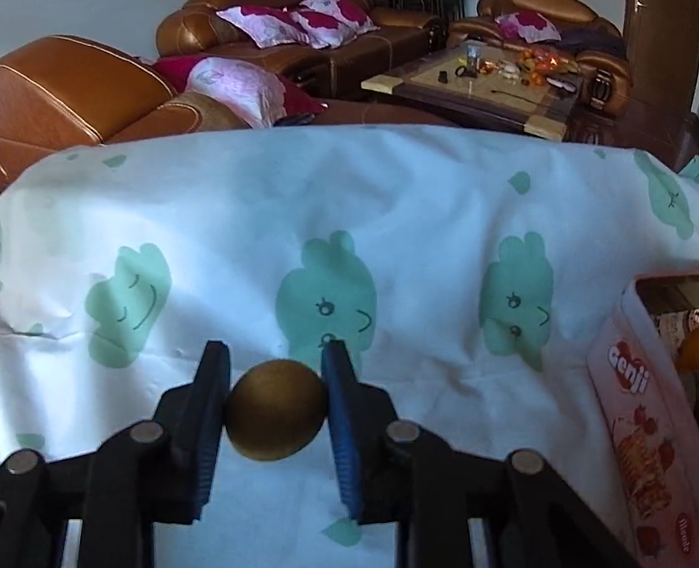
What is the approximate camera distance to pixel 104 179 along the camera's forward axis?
0.607 feet

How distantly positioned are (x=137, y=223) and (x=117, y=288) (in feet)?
0.111

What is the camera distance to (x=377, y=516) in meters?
0.073

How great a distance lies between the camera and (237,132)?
0.666 ft

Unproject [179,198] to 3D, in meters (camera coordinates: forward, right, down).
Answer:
(0.180, -0.079, -0.040)

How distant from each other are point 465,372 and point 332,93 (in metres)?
2.118

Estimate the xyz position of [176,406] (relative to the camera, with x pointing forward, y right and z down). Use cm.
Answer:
(8.7, -3.9, 2.9)

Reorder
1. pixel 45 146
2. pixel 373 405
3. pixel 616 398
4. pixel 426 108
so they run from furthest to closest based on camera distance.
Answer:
pixel 426 108 > pixel 45 146 > pixel 616 398 > pixel 373 405

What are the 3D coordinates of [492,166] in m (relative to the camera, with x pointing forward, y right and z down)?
(0.187, 0.071, -0.054)

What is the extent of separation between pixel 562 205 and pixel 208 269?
0.174 meters

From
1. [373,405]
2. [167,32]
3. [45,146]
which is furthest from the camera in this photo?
[167,32]

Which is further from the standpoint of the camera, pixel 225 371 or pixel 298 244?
pixel 298 244

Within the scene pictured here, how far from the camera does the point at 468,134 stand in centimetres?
20.0

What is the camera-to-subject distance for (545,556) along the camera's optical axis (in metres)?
0.051

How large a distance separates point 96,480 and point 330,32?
2623 millimetres

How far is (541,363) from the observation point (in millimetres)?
179

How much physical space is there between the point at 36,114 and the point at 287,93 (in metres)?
0.768

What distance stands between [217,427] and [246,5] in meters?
2.660

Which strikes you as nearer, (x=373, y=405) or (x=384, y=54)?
(x=373, y=405)

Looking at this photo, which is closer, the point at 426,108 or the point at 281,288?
the point at 281,288

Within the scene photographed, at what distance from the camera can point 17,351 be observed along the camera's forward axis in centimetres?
16.3

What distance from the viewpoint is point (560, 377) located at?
174 mm

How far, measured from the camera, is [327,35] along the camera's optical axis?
2146mm
